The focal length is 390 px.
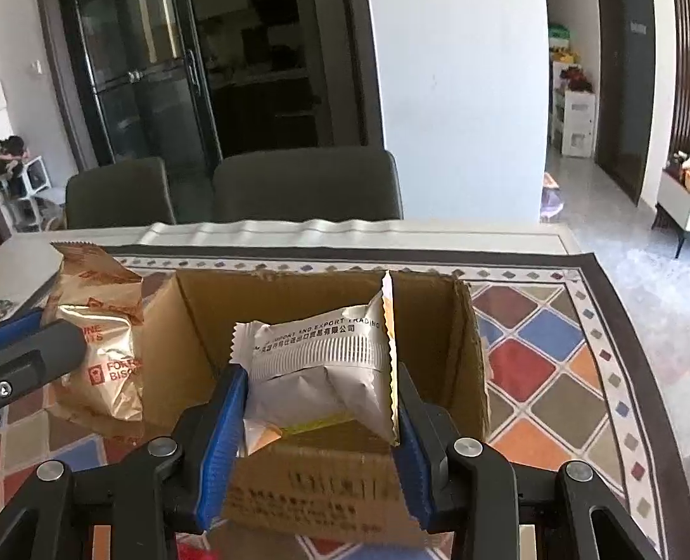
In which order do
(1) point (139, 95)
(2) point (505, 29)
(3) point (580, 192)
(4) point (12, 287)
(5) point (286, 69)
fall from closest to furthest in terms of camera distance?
1. (4) point (12, 287)
2. (2) point (505, 29)
3. (1) point (139, 95)
4. (3) point (580, 192)
5. (5) point (286, 69)

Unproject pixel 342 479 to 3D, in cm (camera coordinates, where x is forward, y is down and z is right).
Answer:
(16.7, 9.4, 0.0)

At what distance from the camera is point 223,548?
244mm

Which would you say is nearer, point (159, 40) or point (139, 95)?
point (159, 40)

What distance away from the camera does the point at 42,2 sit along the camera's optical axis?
1.082 m

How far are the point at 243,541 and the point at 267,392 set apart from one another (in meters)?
0.232

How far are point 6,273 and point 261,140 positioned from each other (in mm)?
2934

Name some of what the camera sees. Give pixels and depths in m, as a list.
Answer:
- silver packet (327, 370): 0.103 m
- open cardboard box (329, 493): 0.180 m

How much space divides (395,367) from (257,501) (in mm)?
169

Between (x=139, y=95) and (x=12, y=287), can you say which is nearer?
(x=12, y=287)

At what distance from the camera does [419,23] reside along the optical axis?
1045 millimetres

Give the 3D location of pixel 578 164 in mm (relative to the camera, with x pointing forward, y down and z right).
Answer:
(2810, -959, 2020)

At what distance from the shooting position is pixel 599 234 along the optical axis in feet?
6.245

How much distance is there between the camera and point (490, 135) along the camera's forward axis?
4.028 ft

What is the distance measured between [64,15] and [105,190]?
133.4cm

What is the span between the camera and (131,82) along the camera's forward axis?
1442 mm

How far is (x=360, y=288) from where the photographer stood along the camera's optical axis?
27.7 centimetres

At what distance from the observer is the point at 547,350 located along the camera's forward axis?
1.263 feet
